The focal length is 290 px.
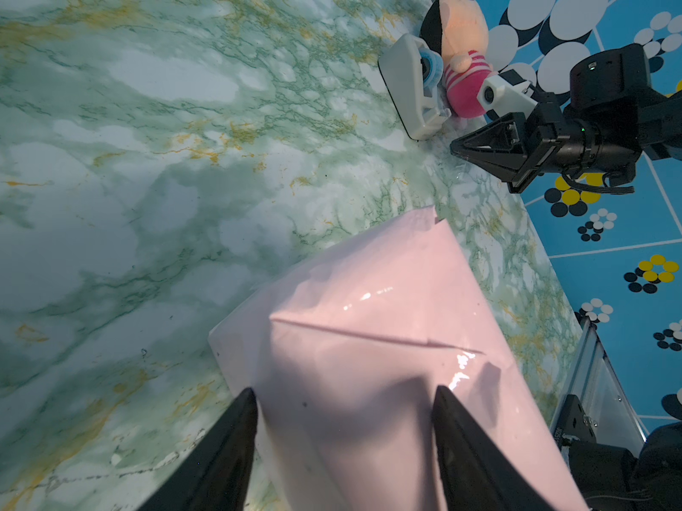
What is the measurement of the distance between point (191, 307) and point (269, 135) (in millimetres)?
146

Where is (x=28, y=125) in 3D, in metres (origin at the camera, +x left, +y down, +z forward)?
(0.169, -0.066, 0.152)

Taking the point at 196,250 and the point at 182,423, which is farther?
the point at 196,250

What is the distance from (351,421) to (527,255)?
515 mm

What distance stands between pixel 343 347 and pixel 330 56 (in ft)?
1.10

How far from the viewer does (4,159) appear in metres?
0.14

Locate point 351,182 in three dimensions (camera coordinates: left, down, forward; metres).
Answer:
(-0.011, -0.070, 0.286)

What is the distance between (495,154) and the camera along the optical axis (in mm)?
320

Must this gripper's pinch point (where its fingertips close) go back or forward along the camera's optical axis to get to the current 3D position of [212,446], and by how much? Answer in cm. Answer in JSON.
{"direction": "back", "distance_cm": 2.7}

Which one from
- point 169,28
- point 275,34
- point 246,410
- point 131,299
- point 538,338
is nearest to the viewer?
point 246,410

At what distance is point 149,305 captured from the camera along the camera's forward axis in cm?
16.5

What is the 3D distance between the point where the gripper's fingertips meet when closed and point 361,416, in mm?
16

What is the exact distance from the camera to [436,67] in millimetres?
343

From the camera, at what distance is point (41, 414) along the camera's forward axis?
0.13m

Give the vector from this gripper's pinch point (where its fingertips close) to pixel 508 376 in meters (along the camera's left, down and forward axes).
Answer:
(-0.066, -0.001, 0.018)

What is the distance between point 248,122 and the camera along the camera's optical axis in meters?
0.23

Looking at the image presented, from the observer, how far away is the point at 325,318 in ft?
0.27

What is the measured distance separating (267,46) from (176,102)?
0.389 feet

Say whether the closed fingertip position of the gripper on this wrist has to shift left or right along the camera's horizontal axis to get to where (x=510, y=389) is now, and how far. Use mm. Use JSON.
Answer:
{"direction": "right", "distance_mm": 66}

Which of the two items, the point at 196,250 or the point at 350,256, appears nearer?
the point at 350,256

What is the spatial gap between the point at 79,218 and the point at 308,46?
0.871 feet

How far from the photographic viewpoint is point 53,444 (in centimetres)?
13.4

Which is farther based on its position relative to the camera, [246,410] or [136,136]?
[136,136]

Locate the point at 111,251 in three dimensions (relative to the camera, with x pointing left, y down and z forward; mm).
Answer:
(128, -3, 161)

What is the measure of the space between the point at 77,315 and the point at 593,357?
0.71m

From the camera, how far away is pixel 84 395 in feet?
0.47

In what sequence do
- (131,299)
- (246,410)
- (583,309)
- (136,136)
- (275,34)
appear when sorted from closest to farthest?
(246,410), (131,299), (136,136), (275,34), (583,309)
